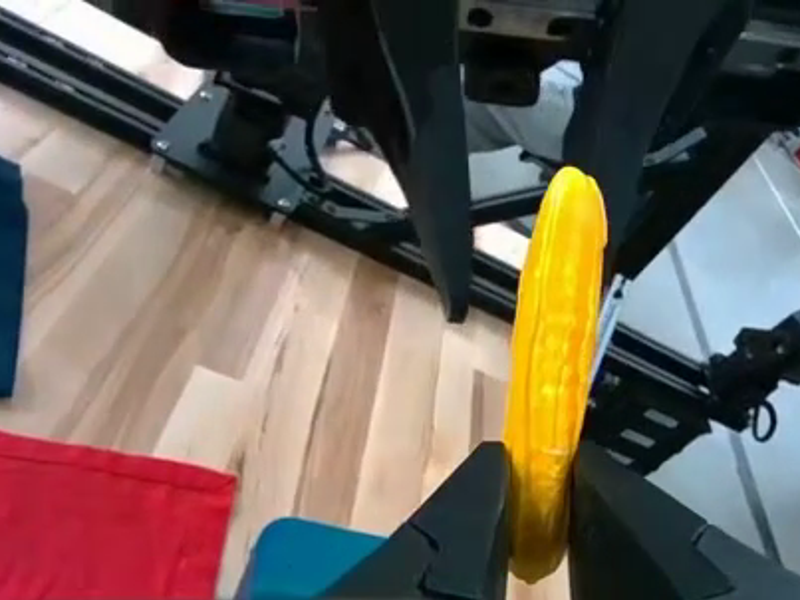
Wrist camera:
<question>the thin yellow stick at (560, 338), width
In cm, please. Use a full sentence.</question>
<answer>To fit around the thin yellow stick at (560, 338), the fingers should spread 1.3 cm.</answer>
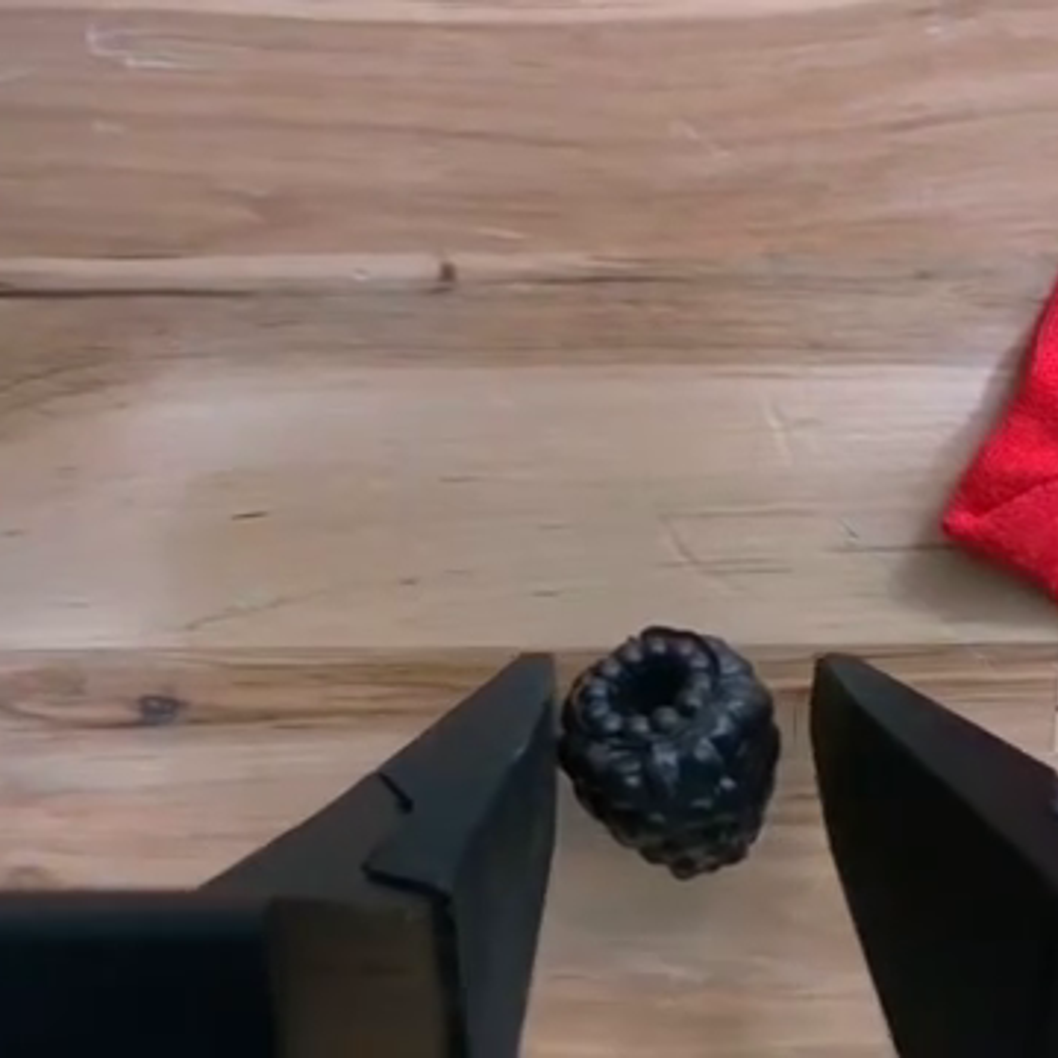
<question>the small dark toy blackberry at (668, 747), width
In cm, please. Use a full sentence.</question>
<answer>To fit around the small dark toy blackberry at (668, 747), the fingers should spread 2.5 cm.</answer>
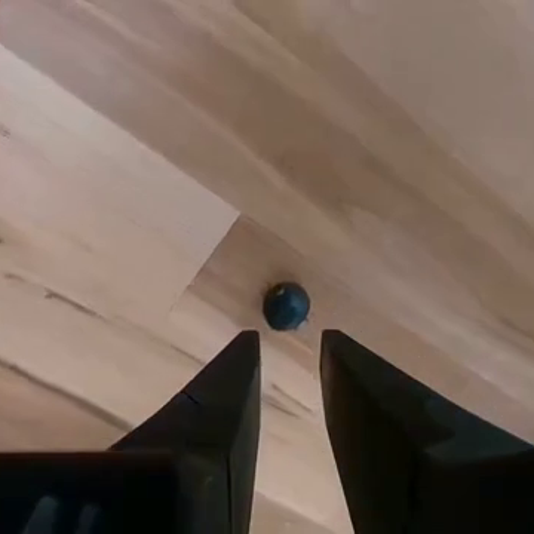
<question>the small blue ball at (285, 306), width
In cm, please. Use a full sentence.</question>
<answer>To fit around the small blue ball at (285, 306), the fingers should spread 1.4 cm.</answer>
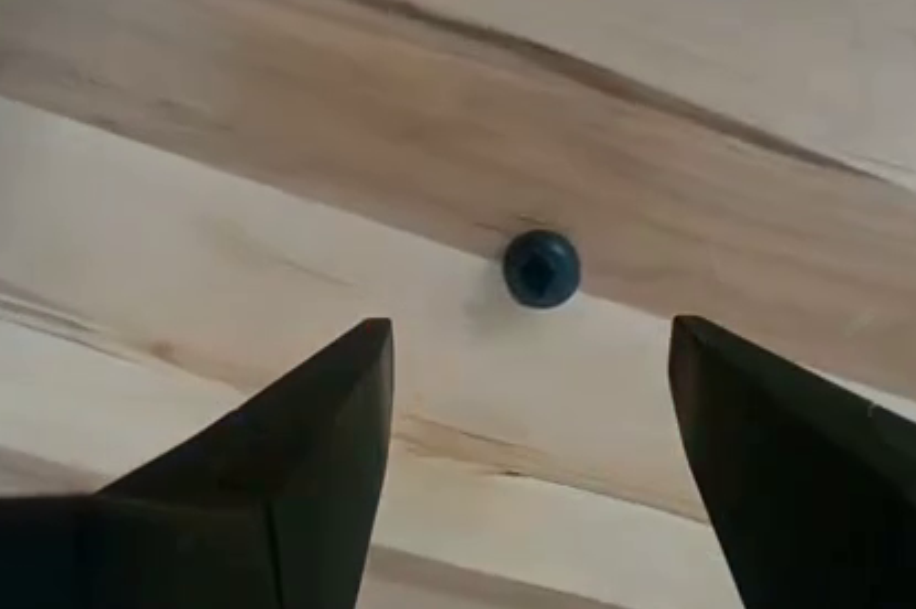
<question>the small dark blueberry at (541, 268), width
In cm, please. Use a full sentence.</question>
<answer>To fit around the small dark blueberry at (541, 268), the fingers should spread 1.6 cm.</answer>
